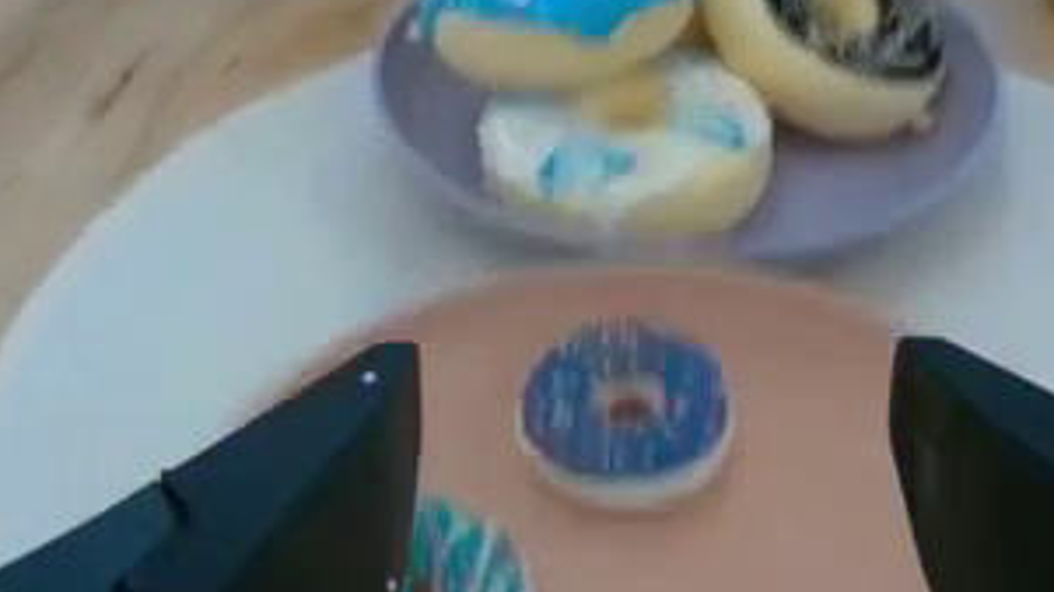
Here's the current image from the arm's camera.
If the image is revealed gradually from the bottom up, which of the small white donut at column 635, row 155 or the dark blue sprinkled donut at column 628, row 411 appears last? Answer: the small white donut
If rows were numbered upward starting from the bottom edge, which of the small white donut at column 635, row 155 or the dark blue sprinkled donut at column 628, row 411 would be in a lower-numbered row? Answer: the dark blue sprinkled donut
